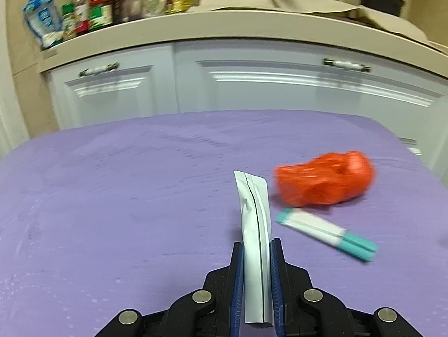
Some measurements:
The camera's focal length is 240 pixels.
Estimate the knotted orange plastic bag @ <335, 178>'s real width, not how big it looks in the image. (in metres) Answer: It measures about 0.044 metres.
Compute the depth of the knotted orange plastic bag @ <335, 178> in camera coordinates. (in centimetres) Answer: The knotted orange plastic bag @ <335, 178> sits about 19.4 centimetres away.
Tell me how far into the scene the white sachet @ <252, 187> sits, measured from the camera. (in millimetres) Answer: Depth: 147 millimetres.
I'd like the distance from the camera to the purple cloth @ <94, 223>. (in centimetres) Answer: The purple cloth @ <94, 223> sits about 19.2 centimetres away.
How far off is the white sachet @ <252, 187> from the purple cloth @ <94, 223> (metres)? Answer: 0.162 metres or so.
